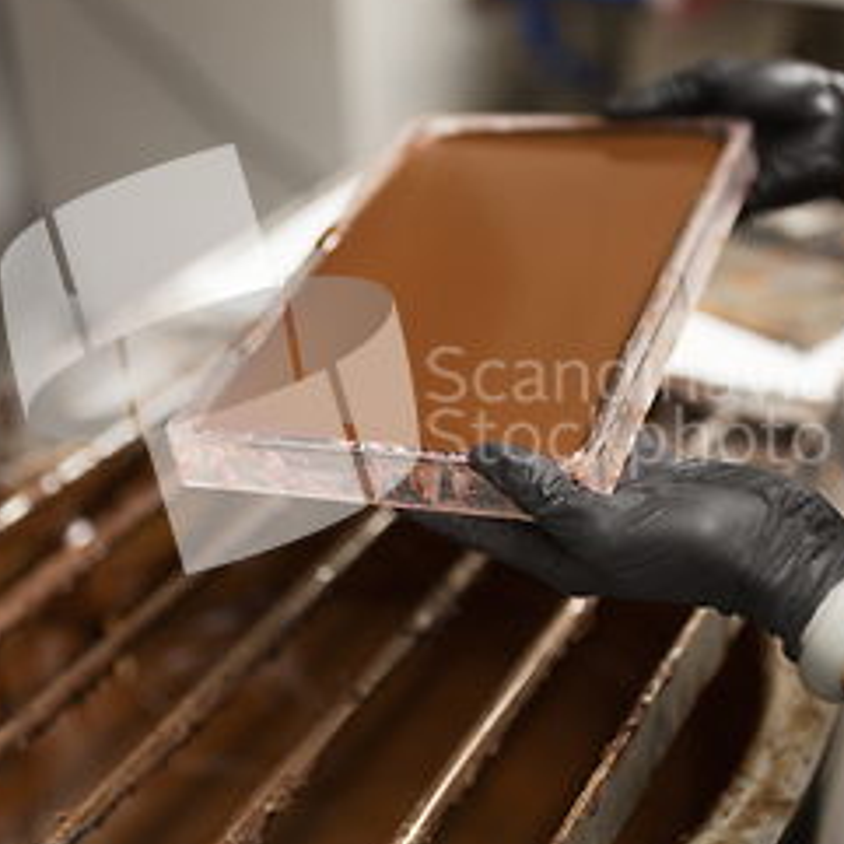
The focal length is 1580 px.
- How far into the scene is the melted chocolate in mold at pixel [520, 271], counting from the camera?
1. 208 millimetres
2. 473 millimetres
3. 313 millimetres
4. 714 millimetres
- 4. 714 millimetres
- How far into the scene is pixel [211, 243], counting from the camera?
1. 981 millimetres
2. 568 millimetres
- 1. 981 millimetres
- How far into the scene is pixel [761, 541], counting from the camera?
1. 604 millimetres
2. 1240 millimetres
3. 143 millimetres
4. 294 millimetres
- 1. 604 millimetres
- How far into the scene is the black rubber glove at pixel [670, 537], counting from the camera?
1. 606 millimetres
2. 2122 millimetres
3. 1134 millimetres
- 1. 606 millimetres
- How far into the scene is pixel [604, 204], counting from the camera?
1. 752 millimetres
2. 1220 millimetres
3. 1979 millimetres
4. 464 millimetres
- 1. 752 millimetres
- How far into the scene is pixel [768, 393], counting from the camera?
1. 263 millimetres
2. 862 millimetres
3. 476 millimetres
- 2. 862 millimetres
